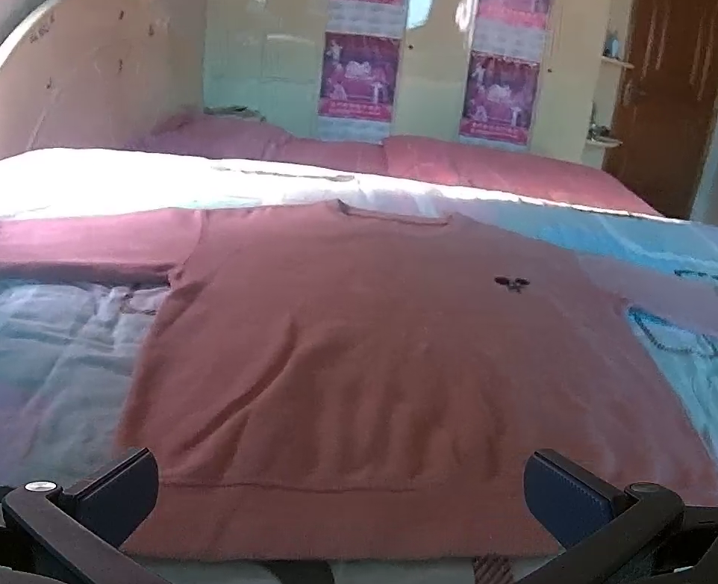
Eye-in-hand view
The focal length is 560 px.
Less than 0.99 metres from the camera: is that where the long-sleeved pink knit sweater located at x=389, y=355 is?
yes
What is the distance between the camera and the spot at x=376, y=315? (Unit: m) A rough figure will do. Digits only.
0.6
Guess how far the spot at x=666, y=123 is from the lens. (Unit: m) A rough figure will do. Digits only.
3.4
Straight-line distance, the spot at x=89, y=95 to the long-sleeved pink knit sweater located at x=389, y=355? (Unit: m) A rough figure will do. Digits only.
1.4
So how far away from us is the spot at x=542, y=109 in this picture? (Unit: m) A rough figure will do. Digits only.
3.0
